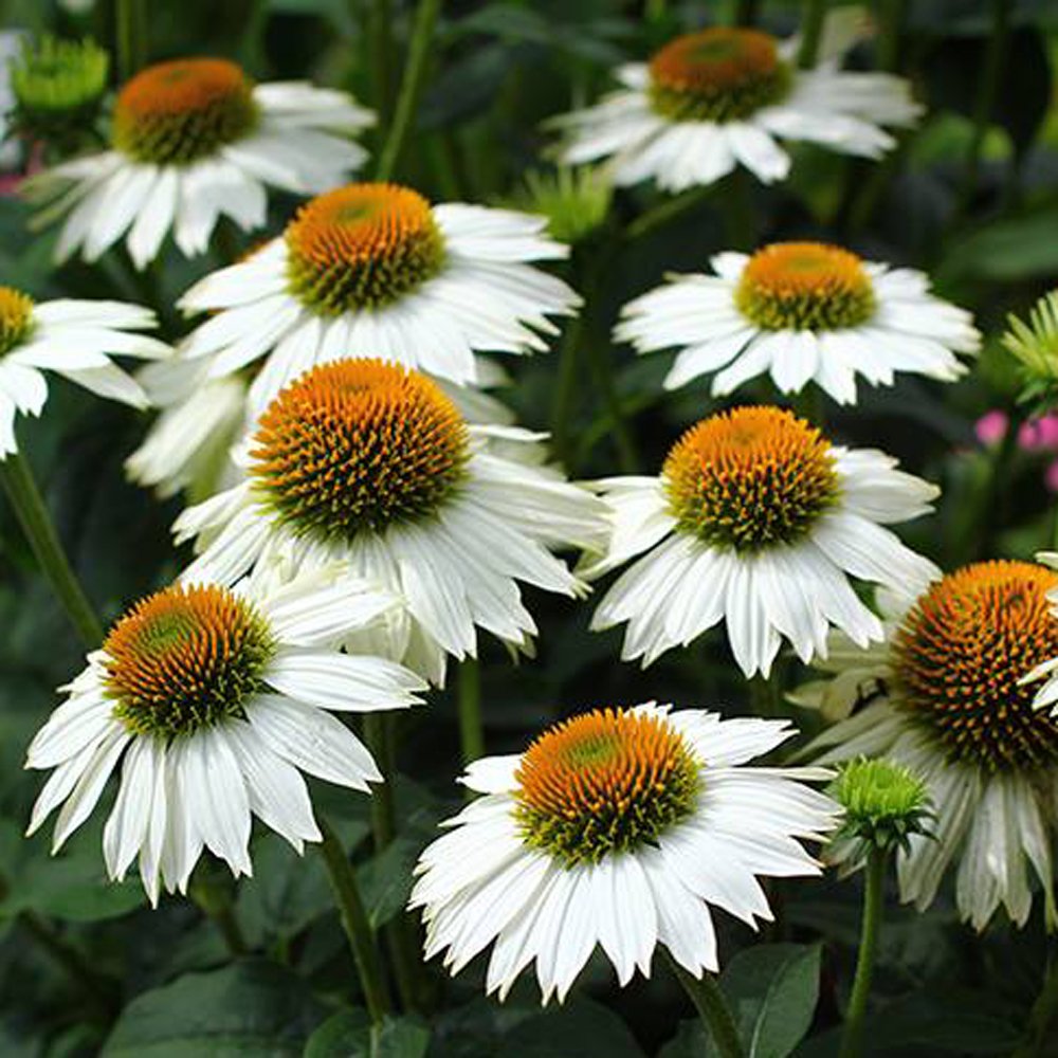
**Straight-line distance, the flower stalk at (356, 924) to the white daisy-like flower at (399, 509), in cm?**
about 8.1 centimetres

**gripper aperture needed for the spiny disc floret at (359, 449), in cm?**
about 4.2 centimetres

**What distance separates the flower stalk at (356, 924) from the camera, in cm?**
about 56.2 centimetres

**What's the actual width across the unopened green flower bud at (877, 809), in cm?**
about 2.0 centimetres

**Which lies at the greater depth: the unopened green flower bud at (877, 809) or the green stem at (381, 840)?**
the green stem

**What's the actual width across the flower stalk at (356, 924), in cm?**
about 0.5 centimetres

